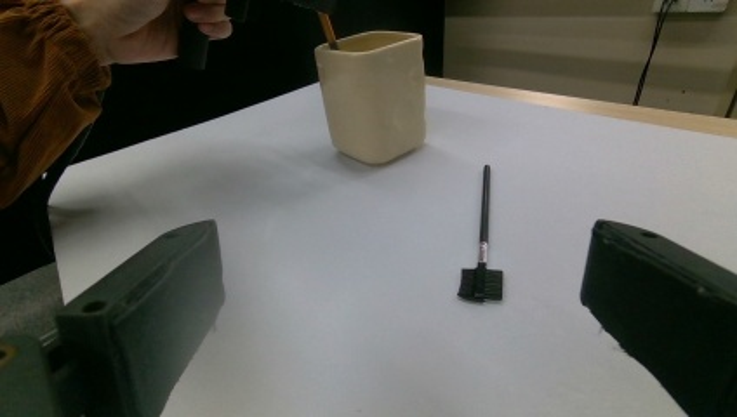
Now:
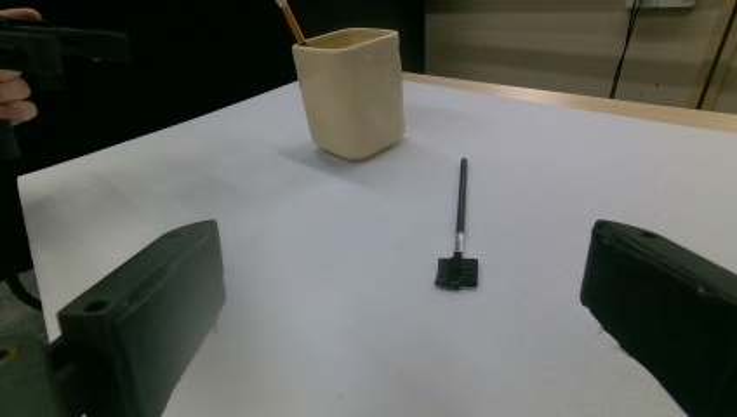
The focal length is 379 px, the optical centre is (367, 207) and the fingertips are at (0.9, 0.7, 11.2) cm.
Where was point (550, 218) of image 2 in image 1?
[576, 228]
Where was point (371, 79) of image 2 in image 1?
[393, 82]
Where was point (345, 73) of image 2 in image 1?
[367, 77]
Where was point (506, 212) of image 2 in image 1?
[531, 222]
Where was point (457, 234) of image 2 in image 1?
[481, 244]
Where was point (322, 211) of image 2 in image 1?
[341, 215]
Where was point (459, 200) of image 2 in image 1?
[483, 208]
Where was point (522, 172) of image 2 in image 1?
[547, 181]
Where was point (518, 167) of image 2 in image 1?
[543, 175]
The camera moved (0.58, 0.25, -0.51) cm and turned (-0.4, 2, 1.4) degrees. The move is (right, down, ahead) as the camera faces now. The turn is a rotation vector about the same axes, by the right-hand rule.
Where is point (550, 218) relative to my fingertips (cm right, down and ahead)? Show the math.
In image 1: (576, 228)
Lens distortion: small, but there's too little parallax to triangulate reliably
Estimated depth ≈ 26.7 cm
Right of the camera = (x - centre x) · depth / focal length = (550 - 367) · 26.7 / 379 = 12.9 cm
Down from the camera = (y - centre y) · depth / focal length = (218 - 207) · 26.7 / 379 = 0.8 cm
Offset = (right, down, depth) - fingertips = (12.9, 0.8, 26.7) - (0.9, 0.7, 11.2) = (12.0, 0.1, 15.5) cm
Between the fingers? no
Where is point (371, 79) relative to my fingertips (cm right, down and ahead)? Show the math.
In image 1: (393, 82)
Lens distortion: small
Without the rotation = (393, 82) rotated by (0.4, -2, -1.4) degrees = (377, 79)
Parallax in x = 377 - 371 = 6 px, too small to triangulate
Estimated depth ≈ 34.0 cm
Right of the camera = (x - centre x) · depth / focal length = (371 - 367) · 34.0 / 379 = 0.4 cm
Down from the camera = (y - centre y) · depth / focal length = (79 - 207) · 34.0 / 379 = -11.5 cm
Offset = (right, down, depth) - fingertips = (0.4, -11.5, 34.0) - (0.9, 0.7, 11.2) = (-0.5, -12.2, 22.8) cm
Between the fingers? no
